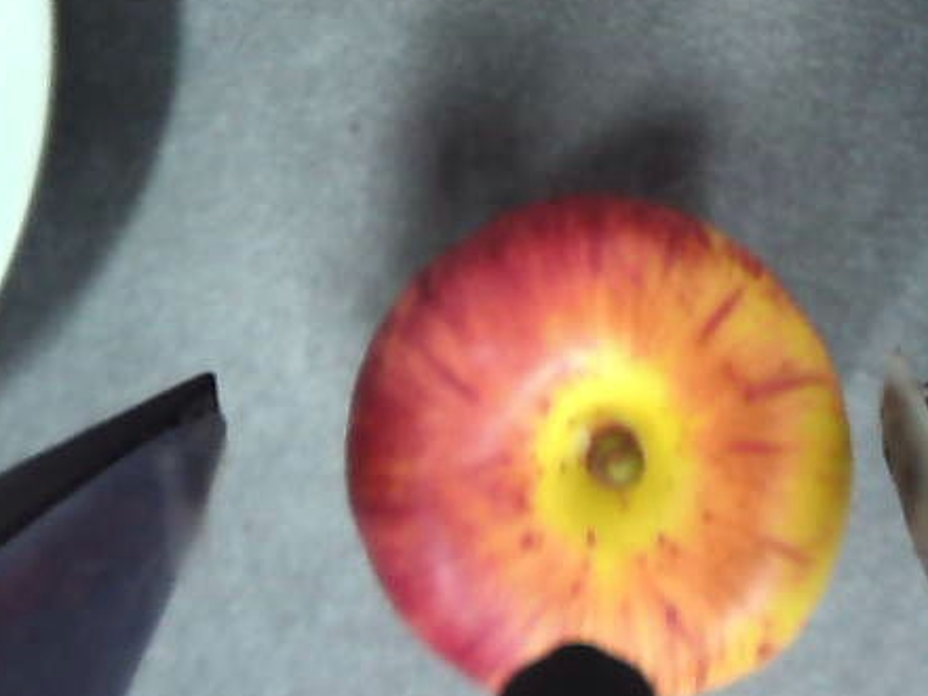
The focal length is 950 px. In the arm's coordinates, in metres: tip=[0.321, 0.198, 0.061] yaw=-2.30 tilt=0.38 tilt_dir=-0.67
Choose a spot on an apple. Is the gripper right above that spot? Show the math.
Apple: at (600, 443)
Where the gripper would land: (561, 401)
Error right in the picture ≈ 0.005 m
Error up in the picture ≈ -0.003 m
Picture right, in the arm's axes = (cos(yaw), sin(yaw)) = (cos(-2.30), sin(-2.30)) = (-0.666, -0.746)
Picture up, in the arm's axes = (-sin(yaw), cos(yaw)) = (0.746, -0.666)
Move = error right * picture right + error up * picture up = 0.005 * (-0.666, -0.746) + (-0.003) * (0.746, -0.666) = (-0.006, -0.002) m
Goal = tip + move = (0.321, 0.198) + (-0.006, -0.002) = (0.315, 0.196) m
Length of the move = sqrt((-0.006)^2 + (-0.002)^2) = 0.006 m
Lined up (within 0.02 m)? 0.006 < 0.02, so yes
